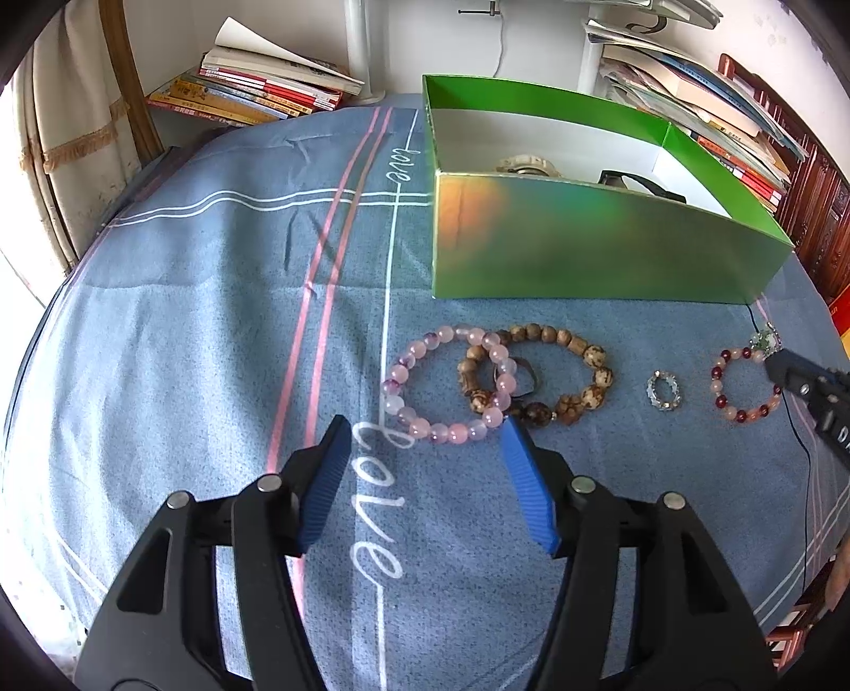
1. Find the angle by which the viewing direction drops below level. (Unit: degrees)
58
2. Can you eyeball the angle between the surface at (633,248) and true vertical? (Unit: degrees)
1
